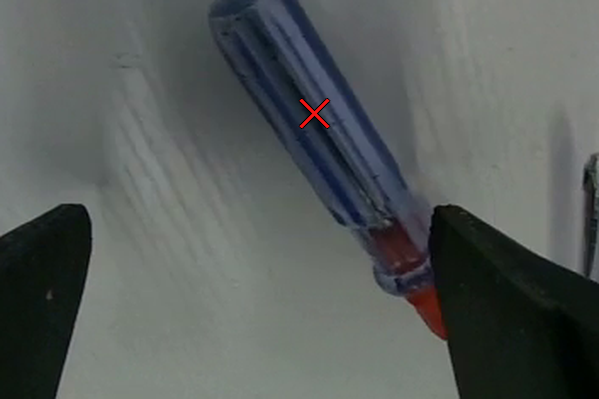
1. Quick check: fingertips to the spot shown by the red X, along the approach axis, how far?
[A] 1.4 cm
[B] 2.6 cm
[A]
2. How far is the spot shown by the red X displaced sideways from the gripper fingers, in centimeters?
right: 1.3 cm
